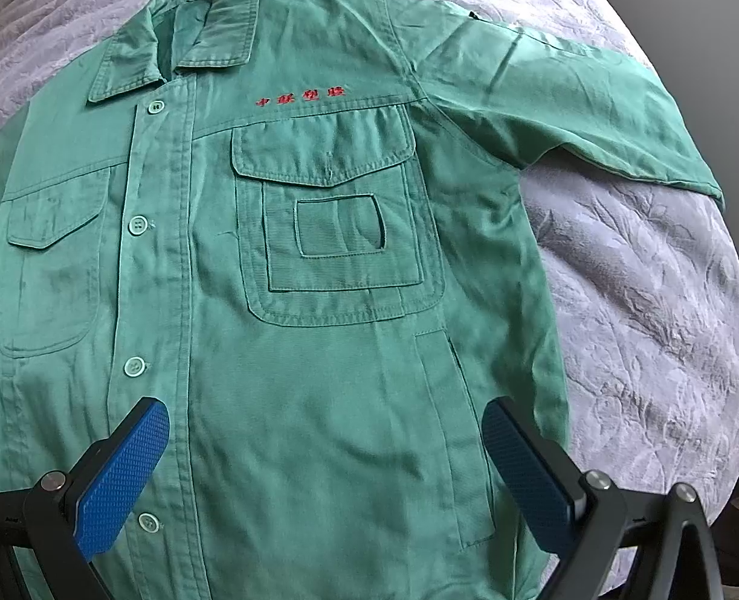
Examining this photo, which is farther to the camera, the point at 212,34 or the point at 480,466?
the point at 212,34

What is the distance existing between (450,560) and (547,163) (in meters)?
0.282

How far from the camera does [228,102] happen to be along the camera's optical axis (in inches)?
10.11

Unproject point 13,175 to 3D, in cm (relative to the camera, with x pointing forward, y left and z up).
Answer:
(23.1, 35.0, 12.6)

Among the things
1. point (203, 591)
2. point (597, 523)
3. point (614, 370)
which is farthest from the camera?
point (614, 370)

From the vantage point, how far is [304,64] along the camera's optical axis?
0.874 ft

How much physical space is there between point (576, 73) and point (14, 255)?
0.539m

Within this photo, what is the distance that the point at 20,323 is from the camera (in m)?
0.210

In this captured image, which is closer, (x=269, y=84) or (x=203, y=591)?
(x=203, y=591)

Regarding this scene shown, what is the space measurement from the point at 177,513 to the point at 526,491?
19.1 cm

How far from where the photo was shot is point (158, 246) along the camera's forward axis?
0.756 feet

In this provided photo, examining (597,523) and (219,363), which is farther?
(219,363)

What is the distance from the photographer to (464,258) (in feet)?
0.789

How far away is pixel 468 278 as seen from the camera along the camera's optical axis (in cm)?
23.8

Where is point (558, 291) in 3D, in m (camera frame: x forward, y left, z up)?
(0.241, -0.134, 0.006)

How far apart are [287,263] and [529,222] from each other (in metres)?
0.171

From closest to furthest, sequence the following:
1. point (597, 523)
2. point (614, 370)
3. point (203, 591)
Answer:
point (597, 523)
point (203, 591)
point (614, 370)

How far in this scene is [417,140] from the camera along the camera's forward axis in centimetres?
25.3

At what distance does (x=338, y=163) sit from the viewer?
24.8cm

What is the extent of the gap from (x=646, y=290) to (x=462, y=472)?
200 mm

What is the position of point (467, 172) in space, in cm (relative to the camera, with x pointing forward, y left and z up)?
(24.5, -7.0, 8.8)

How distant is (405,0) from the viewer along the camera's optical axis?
0.870 feet

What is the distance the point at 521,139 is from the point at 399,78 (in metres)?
0.106
